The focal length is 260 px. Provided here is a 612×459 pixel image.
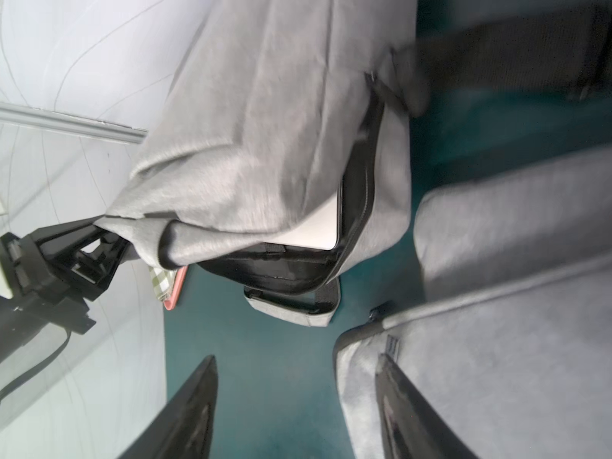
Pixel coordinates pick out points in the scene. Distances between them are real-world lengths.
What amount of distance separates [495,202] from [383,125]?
0.076 meters

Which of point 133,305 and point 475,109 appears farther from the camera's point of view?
point 133,305

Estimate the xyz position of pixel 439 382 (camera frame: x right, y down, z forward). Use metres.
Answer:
(0.075, 0.081, 0.153)

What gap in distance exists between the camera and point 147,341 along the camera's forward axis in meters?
0.665

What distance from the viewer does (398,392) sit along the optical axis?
2.91 inches

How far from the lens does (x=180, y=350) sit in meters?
0.575

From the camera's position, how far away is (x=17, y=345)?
20.8 centimetres

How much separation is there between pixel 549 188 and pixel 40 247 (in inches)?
13.82

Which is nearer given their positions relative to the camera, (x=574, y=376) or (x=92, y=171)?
(x=574, y=376)

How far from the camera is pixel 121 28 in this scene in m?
0.393

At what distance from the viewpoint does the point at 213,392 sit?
3.70 inches

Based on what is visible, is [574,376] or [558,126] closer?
[574,376]

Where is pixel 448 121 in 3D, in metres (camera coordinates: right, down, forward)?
(0.107, -0.076, 0.203)

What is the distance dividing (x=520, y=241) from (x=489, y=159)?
6.5 cm

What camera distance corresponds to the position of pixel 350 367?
0.202 m

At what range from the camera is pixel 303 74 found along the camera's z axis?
0.474 feet

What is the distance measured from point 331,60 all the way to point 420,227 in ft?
0.381
